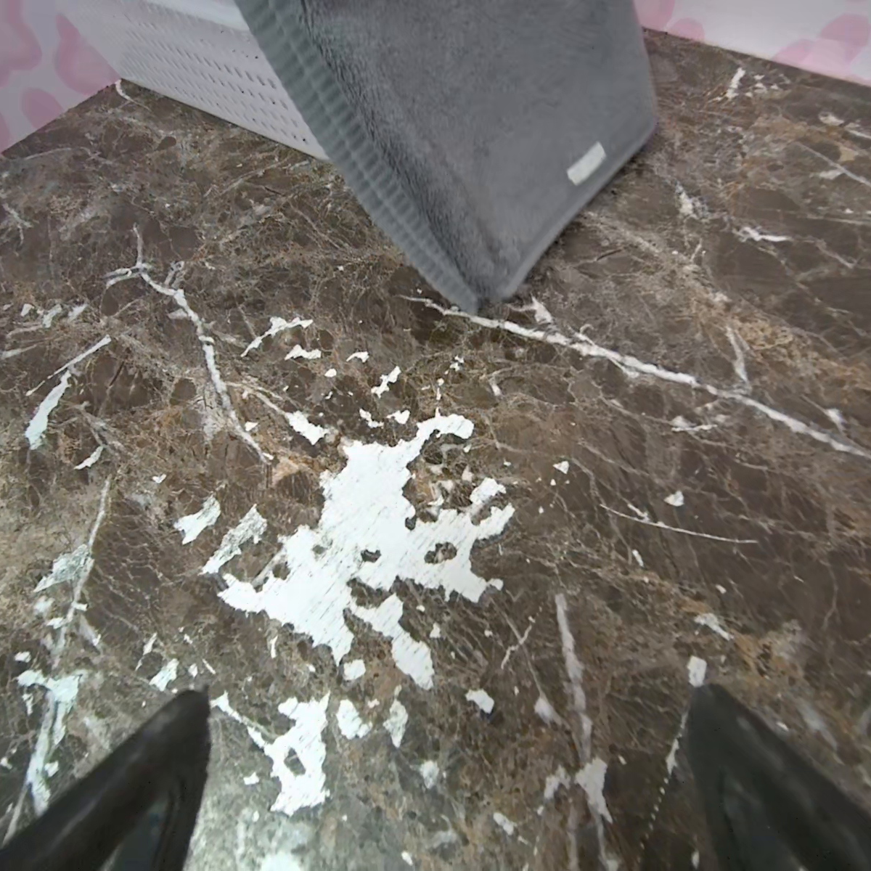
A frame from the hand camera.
Lining the jaws up with the grey towel near (477, 128) requires a translation of 20 mm to the right and 107 mm up.
The grey towel near (477, 128) is at a depth of 252 mm.
